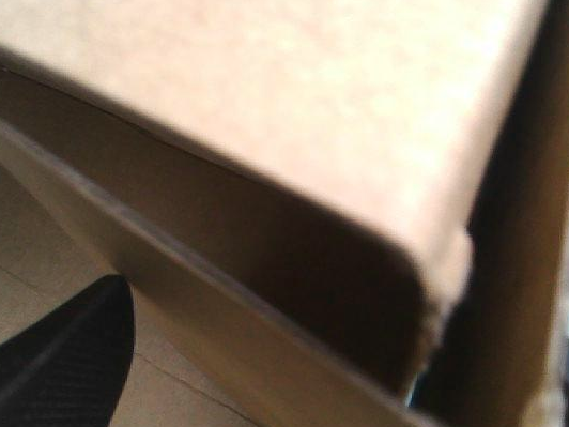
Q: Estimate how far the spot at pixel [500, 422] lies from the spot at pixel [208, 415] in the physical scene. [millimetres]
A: 167
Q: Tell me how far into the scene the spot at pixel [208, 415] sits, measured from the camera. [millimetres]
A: 245
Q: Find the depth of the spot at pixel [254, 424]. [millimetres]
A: 242
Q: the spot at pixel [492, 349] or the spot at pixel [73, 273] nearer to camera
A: spot at pixel [492, 349]
